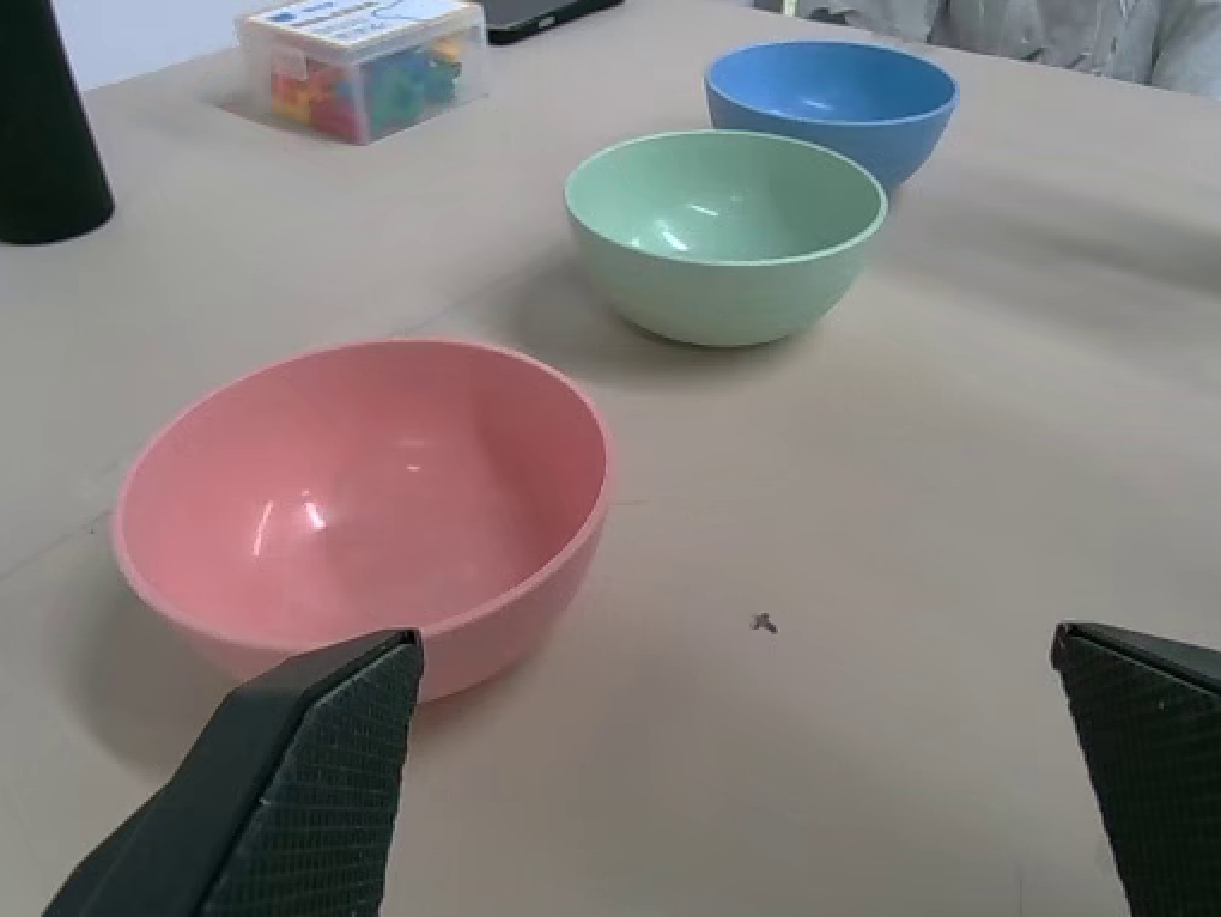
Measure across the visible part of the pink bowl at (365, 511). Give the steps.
Physical size ≈ 13.2 cm
Endpoints: (123, 481), (596, 541)
Size in pixels = √((596 − 123)² + (541 − 481)²) = 477 px
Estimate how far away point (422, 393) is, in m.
0.322
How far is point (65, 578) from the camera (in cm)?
31.1
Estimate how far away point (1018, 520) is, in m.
0.324
